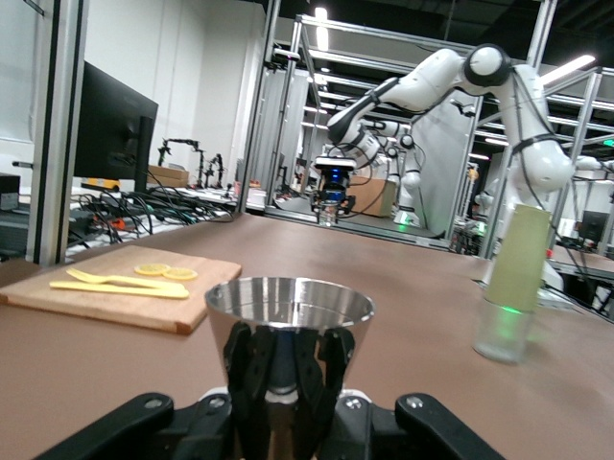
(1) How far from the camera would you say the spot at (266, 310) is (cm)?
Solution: 11.9 centimeters
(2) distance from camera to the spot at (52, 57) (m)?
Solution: 0.534 meters
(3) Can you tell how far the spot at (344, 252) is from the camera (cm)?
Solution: 124.0 centimeters
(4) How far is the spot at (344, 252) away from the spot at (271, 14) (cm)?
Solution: 113.3 centimeters
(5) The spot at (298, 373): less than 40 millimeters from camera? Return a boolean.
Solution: false
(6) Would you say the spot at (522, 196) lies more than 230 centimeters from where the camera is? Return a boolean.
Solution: false
